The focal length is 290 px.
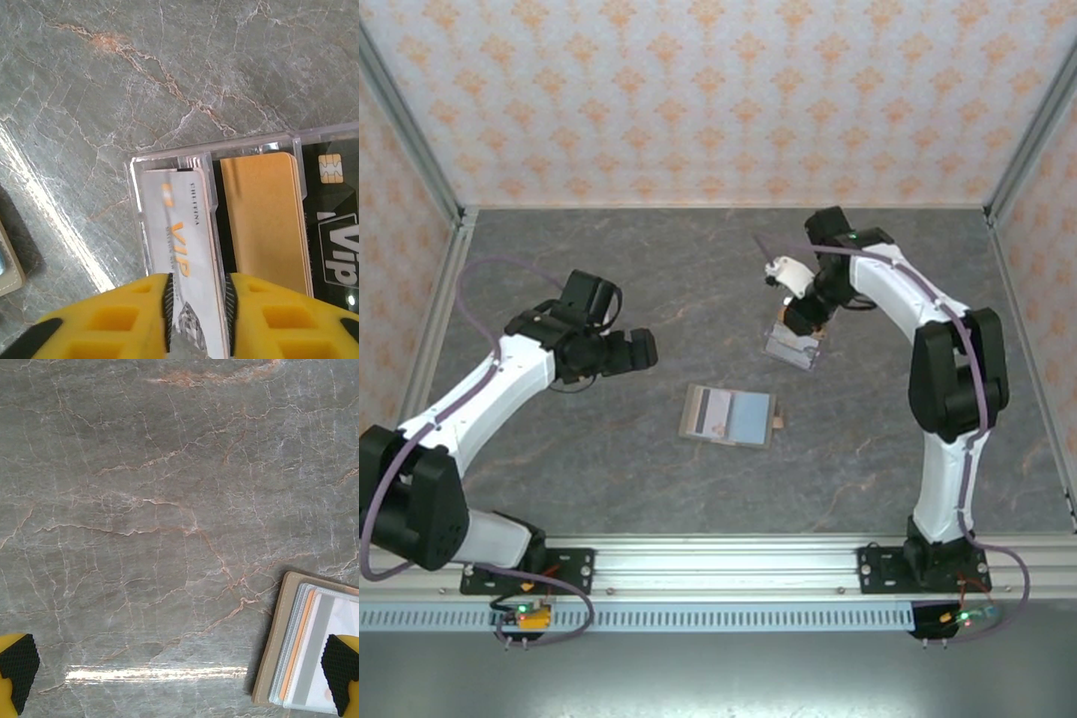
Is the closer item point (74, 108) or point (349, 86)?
point (349, 86)

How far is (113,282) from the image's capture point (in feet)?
0.59

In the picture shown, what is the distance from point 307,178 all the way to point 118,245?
115 millimetres

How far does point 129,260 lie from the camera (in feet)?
0.58

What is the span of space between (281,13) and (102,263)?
0.17 meters

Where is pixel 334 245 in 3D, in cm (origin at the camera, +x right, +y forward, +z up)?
(6.1, 11.1, -2.6)

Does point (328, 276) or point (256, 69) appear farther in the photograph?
point (256, 69)

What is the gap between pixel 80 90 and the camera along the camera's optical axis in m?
0.17

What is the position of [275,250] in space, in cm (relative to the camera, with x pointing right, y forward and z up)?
(3.8, 11.2, -2.8)

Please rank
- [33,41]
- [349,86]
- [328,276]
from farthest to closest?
1. [33,41]
2. [349,86]
3. [328,276]

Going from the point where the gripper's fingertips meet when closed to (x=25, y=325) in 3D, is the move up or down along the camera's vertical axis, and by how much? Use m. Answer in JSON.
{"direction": "down", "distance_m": 0.058}

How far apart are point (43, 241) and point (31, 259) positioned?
1.5cm

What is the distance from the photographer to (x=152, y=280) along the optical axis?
0.08 metres

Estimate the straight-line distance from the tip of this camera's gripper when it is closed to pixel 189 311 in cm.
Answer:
5.5

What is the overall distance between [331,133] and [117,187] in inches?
4.60

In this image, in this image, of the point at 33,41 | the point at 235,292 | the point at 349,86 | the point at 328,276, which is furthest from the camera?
the point at 33,41

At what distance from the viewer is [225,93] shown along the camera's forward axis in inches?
6.24

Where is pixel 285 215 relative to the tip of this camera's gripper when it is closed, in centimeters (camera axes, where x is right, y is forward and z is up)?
(3.3, 1.4, 2.1)

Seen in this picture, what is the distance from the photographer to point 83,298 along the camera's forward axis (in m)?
0.18

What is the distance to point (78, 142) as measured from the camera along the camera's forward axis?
174mm

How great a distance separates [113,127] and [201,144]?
0.170 feet

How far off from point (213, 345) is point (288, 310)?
76 millimetres

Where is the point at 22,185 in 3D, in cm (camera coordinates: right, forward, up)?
(-9.5, 18.2, -0.3)

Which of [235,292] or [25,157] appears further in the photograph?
[25,157]

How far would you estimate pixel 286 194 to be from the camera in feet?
0.35

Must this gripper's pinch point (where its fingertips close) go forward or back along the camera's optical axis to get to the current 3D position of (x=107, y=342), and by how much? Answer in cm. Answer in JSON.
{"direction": "back", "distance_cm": 3.4}

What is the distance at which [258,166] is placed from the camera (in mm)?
112
